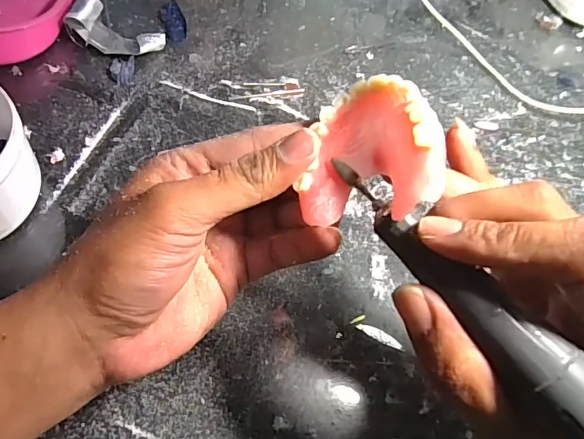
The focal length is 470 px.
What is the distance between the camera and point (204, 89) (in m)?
0.349

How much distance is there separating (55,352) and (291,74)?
0.277 meters

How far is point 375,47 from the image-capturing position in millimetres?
409

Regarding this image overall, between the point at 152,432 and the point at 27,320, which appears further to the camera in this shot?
the point at 152,432

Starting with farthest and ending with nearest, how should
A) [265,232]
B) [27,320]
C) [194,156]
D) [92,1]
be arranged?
1. [92,1]
2. [265,232]
3. [194,156]
4. [27,320]

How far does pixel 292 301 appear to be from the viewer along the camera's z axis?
281 millimetres

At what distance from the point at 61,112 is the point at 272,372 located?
0.226 m

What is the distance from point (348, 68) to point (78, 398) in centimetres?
31.4

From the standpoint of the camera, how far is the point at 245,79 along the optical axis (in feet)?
1.192

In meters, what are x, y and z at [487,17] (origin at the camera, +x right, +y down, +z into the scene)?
(0.176, -0.187, 0.458)

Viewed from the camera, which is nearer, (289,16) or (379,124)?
(379,124)

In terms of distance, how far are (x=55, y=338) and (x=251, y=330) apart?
120 millimetres

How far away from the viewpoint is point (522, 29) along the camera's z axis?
0.457 m

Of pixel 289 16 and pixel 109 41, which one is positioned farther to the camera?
pixel 289 16

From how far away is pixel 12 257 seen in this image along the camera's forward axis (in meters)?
0.259

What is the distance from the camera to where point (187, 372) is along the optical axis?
24.9 cm

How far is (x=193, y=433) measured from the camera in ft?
0.775

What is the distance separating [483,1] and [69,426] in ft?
1.601

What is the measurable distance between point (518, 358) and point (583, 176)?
10.53 inches

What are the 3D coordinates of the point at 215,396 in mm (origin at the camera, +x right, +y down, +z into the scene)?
(-41, 92, 247)

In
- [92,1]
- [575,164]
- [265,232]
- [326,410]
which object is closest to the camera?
[265,232]

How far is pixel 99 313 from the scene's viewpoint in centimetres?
16.8

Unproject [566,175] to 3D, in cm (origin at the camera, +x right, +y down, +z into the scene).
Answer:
(19.6, -3.3, 37.5)
